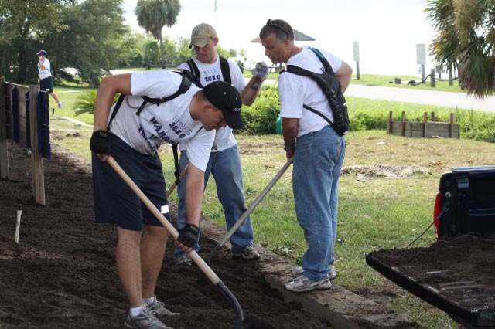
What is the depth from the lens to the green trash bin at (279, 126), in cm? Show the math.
Edges: (278, 117), (279, 135)
Physical span across the line of sight ≈ 31.0 cm
Span in pixels = √((279 - 278)² + (135 - 117)²) = 18 px
Focal length ≈ 760 px
Depth = focal length × physical span / span in pixels = 760 × 31.0 / 18 = 1308.9 cm
